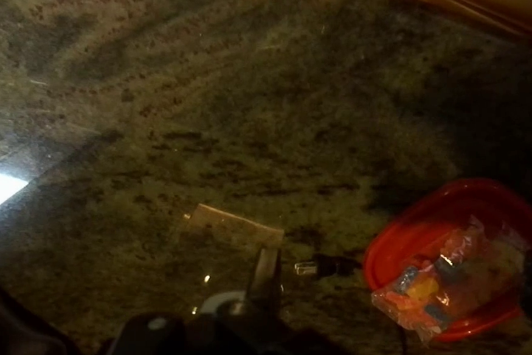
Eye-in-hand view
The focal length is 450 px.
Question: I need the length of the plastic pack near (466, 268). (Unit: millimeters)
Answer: Somewhere around 136 mm.

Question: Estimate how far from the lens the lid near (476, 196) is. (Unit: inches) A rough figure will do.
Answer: 14 in, roughly.

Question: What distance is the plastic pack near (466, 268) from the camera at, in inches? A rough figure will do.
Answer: The camera is 15 in from the plastic pack near (466, 268).

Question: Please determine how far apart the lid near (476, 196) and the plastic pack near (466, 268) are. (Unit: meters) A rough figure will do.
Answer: That's roughly 0.07 m.

